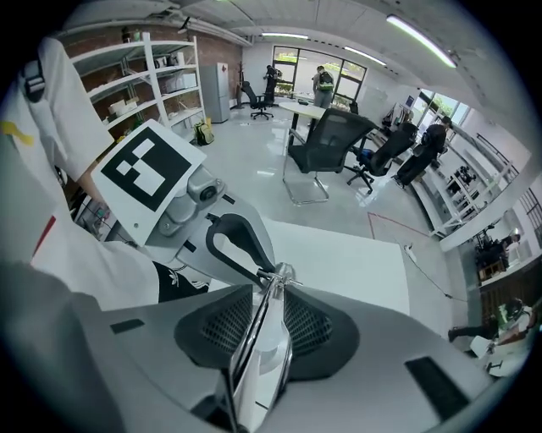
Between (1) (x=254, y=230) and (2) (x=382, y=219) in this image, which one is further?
(2) (x=382, y=219)

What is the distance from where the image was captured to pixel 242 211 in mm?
158

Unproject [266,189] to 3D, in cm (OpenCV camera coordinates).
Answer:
(-2.9, -44.3, 167.9)

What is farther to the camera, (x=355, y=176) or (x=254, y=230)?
(x=355, y=176)

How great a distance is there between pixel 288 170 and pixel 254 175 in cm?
52.6

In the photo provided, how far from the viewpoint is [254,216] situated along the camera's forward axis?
6.61 inches

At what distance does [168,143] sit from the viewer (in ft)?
0.29

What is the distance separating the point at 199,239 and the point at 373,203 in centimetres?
234.3

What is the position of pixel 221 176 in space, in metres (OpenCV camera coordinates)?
(-0.702, -0.686, 1.794)

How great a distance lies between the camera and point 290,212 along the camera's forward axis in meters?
1.49

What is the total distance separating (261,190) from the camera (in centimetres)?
165.6

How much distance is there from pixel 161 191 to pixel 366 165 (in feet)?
7.18

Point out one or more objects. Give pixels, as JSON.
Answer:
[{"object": "chrome rods", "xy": [254, 337]}]

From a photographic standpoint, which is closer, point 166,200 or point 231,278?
point 166,200

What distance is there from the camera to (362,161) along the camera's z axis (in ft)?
5.01

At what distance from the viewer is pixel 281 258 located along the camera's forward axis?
15.31 inches

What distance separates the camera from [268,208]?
1.51 metres

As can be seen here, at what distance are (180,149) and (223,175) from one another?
192.3 centimetres
